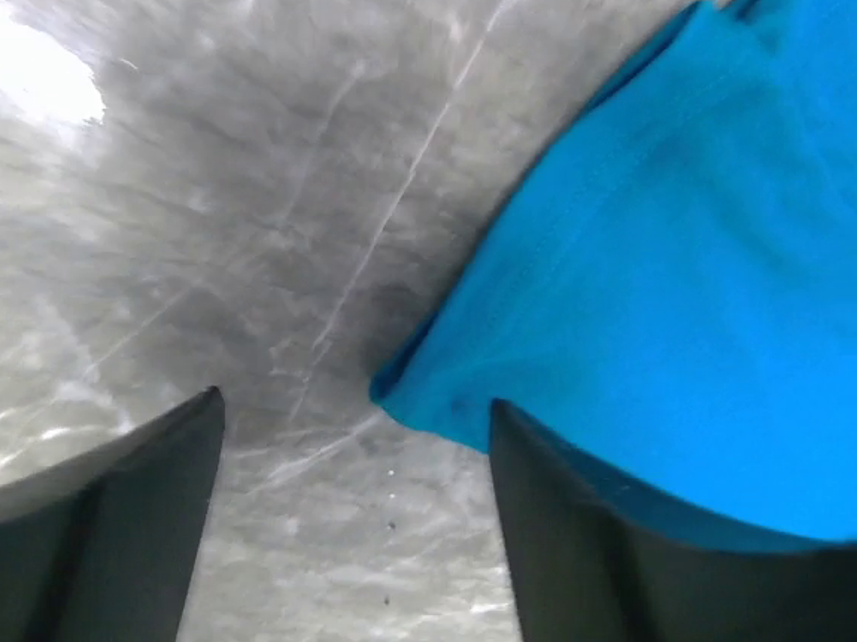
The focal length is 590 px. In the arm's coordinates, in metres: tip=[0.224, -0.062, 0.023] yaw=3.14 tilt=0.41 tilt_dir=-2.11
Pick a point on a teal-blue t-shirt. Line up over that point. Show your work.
Teal-blue t-shirt: pixel (656, 297)
Going straight down, the gripper lands at: (344, 371)
Offset right in the picture ≈ 0.089 m
Offset up in the picture ≈ 0.017 m
Picture right, in the arm's axes = (cos(yaw), sin(yaw)) = (cos(3.14), sin(3.14)) = (-1.000, 0.002)
Picture up, in the arm's axes = (-sin(yaw), cos(yaw)) = (-0.002, -1.000)
Move = offset right * picture right + offset up * picture up = 0.089 * (-1.000, 0.002) + 0.017 * (-0.002, -1.000) = (-0.089, -0.017) m
Target = tip + move = (0.224, -0.062) + (-0.089, -0.017) = (0.135, -0.079) m
Length of the move = sqrt((-0.089)^2 + (-0.017)^2) = 0.091 m
Lined up already (within 0.02 m)? 0.091 >= 0.02, so no
